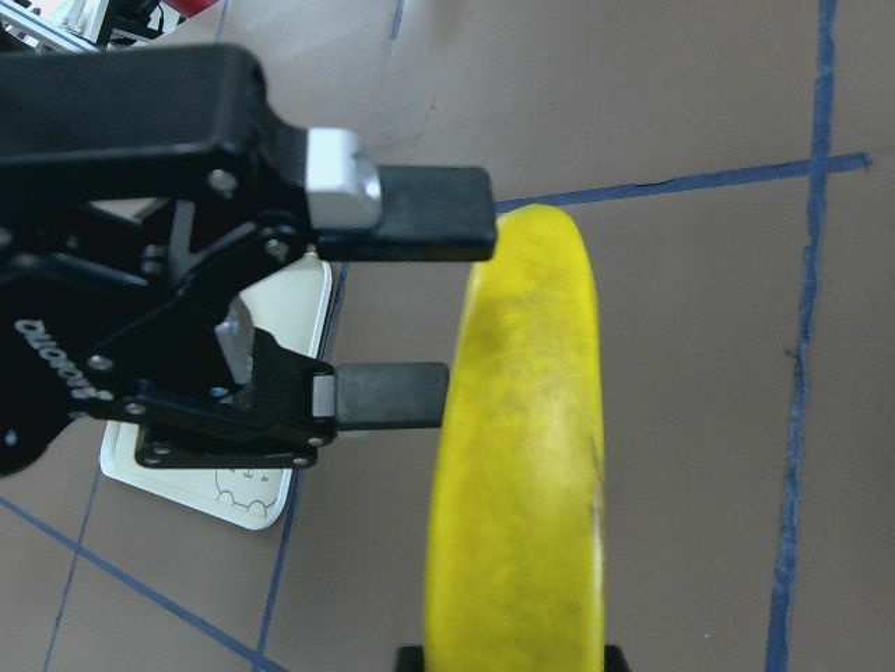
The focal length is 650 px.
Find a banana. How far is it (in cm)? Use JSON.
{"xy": [513, 566], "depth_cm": 11.7}
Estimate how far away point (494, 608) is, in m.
0.12
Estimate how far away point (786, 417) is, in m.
0.34
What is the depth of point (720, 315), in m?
0.38
